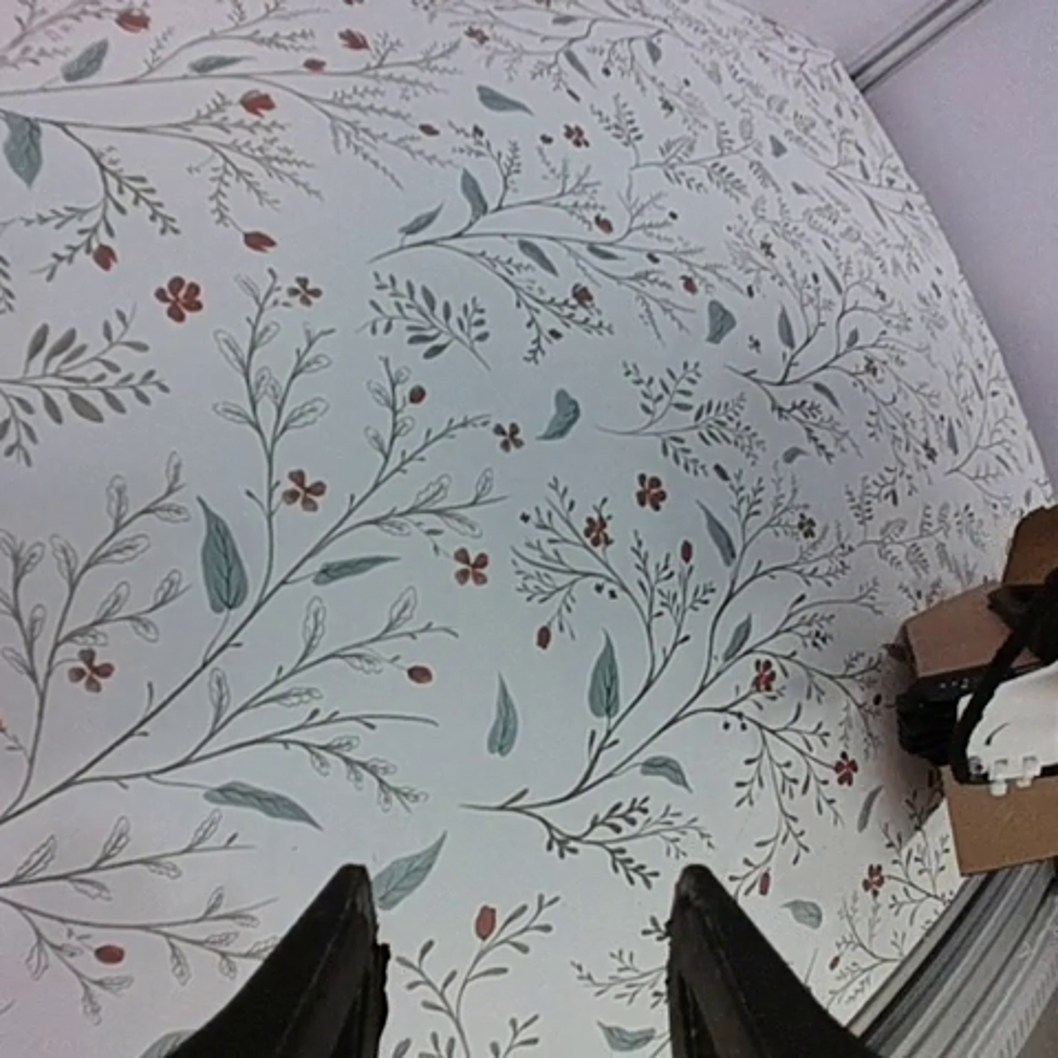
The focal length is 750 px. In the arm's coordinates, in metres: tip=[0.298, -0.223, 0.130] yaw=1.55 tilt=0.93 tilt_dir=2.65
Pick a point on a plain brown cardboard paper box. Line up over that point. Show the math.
Plain brown cardboard paper box: pixel (1017, 827)
Where the gripper would land: (289, 834)
Gap right in the image ~ 0.309 m
Gap up in the image ~ -0.020 m
Image right, in the arm's axes = (cos(yaw), sin(yaw)) = (cos(1.55), sin(1.55)) = (0.021, 1.000)
Image up, in the arm's axes = (-sin(yaw), cos(yaw)) = (-1.000, 0.021)
Move = gap right * image right + gap up * image up = 0.309 * (0.021, 1.000) + (-0.020) * (-1.000, 0.021) = (0.026, 0.309) m
New position = tip + move = (0.298, -0.223) + (0.026, 0.309) = (0.324, 0.086) m
Distance to move = sqrt(0.026**2 + 0.309**2) = 0.310 m
Lined up to begin with (within 0.02 m)? 0.310 >= 0.02, so no
